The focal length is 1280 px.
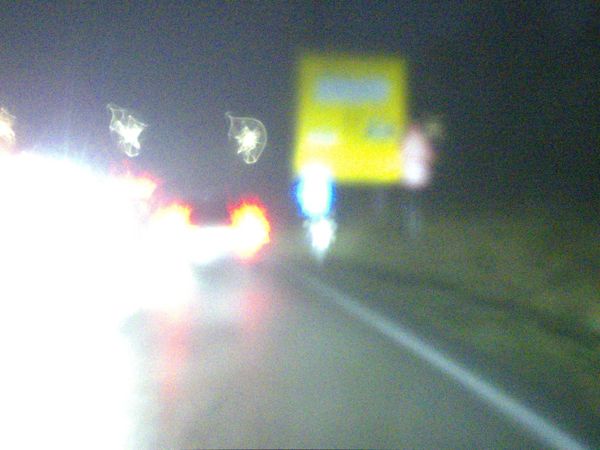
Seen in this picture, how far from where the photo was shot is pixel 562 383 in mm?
11081

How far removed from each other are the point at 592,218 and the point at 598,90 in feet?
8.19

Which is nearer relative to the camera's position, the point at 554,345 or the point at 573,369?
the point at 573,369

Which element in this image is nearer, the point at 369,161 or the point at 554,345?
the point at 554,345

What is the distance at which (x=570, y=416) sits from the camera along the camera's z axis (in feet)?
28.7

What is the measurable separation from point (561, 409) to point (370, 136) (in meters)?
31.4

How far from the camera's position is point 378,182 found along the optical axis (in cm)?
4096

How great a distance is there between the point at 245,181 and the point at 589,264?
20.4 m

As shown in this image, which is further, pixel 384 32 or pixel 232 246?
pixel 384 32

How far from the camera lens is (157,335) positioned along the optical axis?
14.0 m

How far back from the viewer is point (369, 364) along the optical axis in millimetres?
40815

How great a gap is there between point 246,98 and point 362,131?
383 centimetres

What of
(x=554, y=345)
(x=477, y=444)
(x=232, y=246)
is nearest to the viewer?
(x=477, y=444)

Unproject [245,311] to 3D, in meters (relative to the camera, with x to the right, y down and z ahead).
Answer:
(-1.72, 2.72, 40.71)

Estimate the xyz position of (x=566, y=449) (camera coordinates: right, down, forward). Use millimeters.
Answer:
(1660, 1388, 8035)

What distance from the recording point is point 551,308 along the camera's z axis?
61.8 ft

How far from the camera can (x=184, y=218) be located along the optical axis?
21.2 meters

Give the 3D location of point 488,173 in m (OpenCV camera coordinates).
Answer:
(5.20, -1.42, 35.46)

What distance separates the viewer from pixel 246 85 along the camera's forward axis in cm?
4065

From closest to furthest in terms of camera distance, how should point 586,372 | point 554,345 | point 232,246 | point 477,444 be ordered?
1. point 477,444
2. point 586,372
3. point 554,345
4. point 232,246

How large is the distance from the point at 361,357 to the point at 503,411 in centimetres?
3162

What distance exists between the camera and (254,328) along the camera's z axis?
40782mm

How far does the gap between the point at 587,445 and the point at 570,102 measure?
73.0 ft
